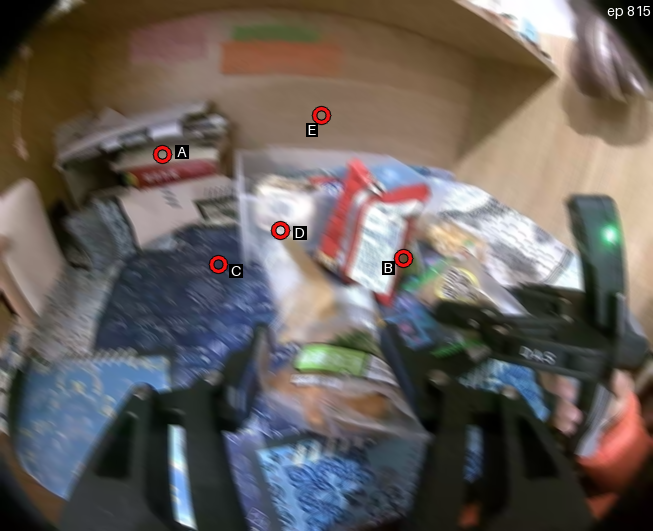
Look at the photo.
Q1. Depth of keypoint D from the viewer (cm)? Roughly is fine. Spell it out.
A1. twenty-four centimetres

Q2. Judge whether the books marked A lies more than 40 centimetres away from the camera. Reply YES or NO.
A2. NO

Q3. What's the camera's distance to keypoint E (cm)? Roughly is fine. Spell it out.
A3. forty centimetres

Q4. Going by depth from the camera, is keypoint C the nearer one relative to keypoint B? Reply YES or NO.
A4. NO

